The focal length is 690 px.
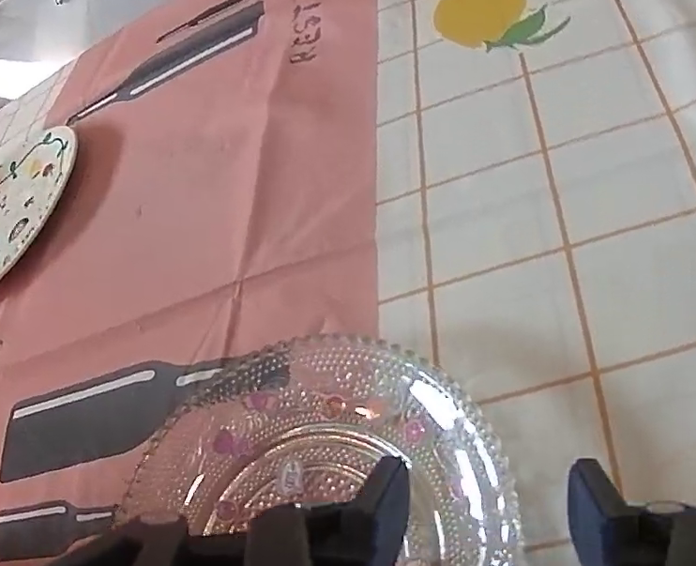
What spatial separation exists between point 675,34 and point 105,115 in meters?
0.370

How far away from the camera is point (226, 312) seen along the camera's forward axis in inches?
11.34

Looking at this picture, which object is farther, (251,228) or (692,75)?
(251,228)

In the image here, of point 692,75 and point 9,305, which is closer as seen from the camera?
point 692,75

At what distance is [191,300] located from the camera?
0.995 ft

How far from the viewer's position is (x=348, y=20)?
0.378m

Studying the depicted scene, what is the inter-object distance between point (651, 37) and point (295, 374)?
198 mm

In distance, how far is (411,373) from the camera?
0.659 feet

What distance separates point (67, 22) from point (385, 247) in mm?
1694

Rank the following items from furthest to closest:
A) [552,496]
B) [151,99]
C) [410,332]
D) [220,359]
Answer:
1. [151,99]
2. [220,359]
3. [410,332]
4. [552,496]

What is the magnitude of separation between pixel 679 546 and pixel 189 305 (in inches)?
9.96

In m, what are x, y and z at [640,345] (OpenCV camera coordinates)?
(0.085, 0.018, 0.194)

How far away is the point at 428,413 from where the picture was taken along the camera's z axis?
0.627 feet

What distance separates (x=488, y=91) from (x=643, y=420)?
164 mm

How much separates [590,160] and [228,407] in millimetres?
157

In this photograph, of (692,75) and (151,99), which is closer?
(692,75)

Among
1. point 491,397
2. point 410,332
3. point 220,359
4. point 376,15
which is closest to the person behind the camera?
point 491,397

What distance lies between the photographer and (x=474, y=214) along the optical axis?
254 mm

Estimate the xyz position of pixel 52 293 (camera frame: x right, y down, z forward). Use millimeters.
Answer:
(-166, 4, 370)

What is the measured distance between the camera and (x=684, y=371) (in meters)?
0.184

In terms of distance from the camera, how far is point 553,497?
18.2 cm

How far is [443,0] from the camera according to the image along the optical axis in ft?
1.142

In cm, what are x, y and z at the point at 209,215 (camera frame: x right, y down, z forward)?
(-6.7, -3.2, 33.1)
